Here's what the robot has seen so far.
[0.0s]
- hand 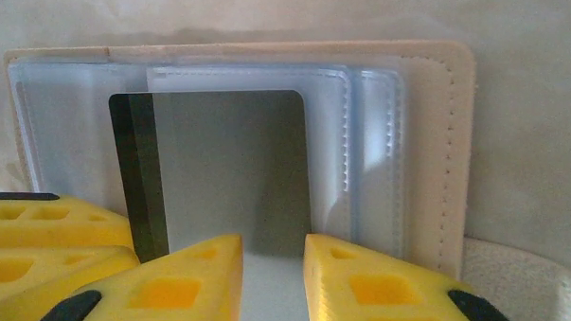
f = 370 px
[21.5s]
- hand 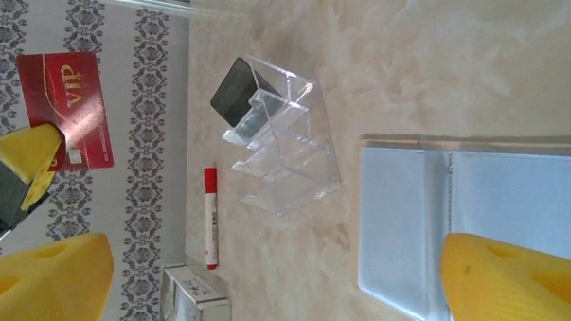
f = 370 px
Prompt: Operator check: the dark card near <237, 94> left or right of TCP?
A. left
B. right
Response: A

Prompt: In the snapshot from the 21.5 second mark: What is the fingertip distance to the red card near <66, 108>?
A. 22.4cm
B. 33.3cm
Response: A

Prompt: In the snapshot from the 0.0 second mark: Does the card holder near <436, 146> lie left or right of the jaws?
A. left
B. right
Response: B

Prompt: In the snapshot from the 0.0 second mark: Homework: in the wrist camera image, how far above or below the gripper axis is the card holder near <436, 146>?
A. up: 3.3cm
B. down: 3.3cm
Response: A

